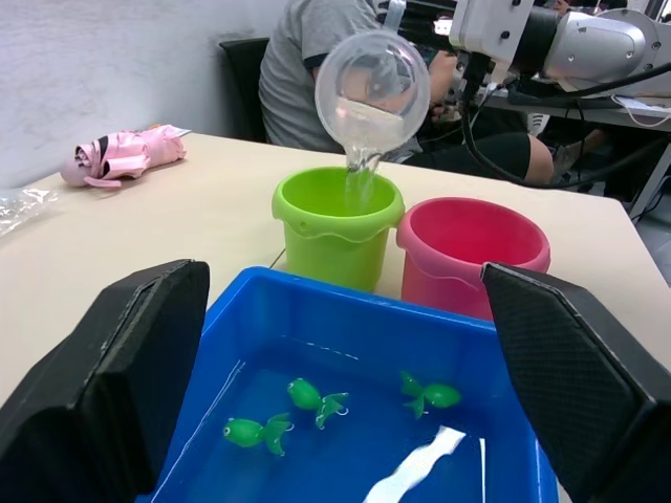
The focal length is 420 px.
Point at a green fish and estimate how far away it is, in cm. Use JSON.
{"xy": [304, 393], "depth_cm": 27.6}
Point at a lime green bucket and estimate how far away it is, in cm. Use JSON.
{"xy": [333, 238], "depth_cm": 35.8}
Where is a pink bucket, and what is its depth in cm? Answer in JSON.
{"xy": [444, 222], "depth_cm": 38.9}
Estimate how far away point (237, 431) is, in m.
0.256
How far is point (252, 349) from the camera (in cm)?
30.6
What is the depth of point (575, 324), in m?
0.067
